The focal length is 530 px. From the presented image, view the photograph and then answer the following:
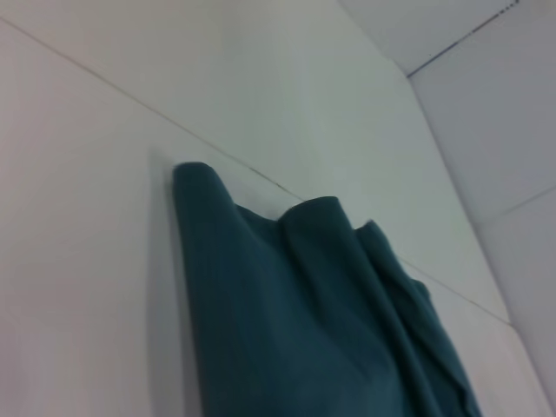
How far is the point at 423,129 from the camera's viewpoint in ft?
3.323

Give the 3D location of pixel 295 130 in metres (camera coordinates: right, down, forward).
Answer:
(0.024, -0.082, 0.529)

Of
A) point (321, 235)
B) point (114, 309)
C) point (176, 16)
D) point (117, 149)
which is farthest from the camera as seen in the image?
point (176, 16)

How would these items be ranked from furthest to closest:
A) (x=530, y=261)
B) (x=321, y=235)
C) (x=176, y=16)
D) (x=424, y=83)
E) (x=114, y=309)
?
(x=424, y=83), (x=530, y=261), (x=176, y=16), (x=321, y=235), (x=114, y=309)

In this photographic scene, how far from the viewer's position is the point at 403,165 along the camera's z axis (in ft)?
2.561

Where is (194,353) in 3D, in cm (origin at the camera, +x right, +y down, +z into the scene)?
(-4.0, 7.3, 27.6)

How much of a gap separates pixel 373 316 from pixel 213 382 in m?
0.122

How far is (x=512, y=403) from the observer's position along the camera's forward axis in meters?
0.639

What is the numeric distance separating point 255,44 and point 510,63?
639mm

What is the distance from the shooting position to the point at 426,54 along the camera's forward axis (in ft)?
3.582

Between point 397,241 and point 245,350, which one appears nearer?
point 245,350

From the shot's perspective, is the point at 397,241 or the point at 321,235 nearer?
the point at 321,235

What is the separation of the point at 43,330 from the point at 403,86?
959 millimetres

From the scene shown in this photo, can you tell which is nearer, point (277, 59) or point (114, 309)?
point (114, 309)

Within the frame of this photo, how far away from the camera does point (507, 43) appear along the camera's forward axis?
1006 mm

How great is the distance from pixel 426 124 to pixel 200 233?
0.854 metres

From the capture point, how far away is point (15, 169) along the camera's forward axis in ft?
0.805

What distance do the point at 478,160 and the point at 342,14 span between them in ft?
1.180

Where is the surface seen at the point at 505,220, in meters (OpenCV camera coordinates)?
(0.396, 0.014, 0.908)

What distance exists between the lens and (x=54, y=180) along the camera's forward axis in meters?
0.260

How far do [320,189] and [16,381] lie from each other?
1.137ft

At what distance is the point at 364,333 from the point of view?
1.071 ft

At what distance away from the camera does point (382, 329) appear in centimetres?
33.5
